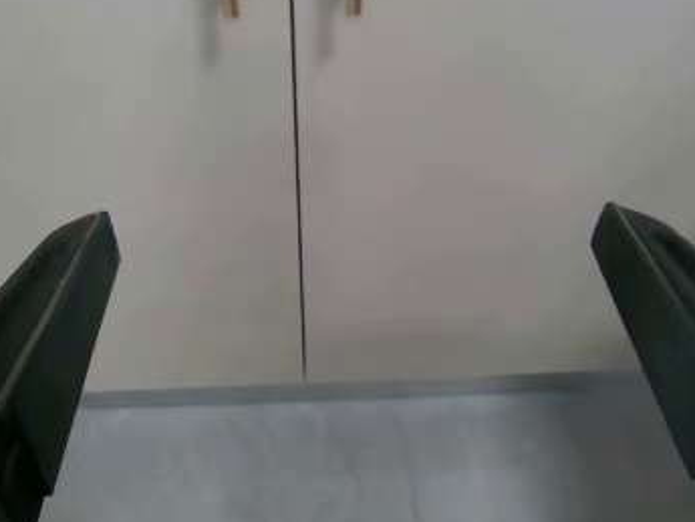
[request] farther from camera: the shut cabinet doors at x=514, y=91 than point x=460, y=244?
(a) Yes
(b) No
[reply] b
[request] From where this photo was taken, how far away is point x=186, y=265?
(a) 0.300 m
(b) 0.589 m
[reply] b
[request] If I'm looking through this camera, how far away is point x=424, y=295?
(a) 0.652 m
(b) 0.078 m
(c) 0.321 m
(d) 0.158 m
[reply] a
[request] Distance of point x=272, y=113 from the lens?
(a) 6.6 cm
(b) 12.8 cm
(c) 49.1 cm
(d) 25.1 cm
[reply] c
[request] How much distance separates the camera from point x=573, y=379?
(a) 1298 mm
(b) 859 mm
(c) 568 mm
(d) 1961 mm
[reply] b
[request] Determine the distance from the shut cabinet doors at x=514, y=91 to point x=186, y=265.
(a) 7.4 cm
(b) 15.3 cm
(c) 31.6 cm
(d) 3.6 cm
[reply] c
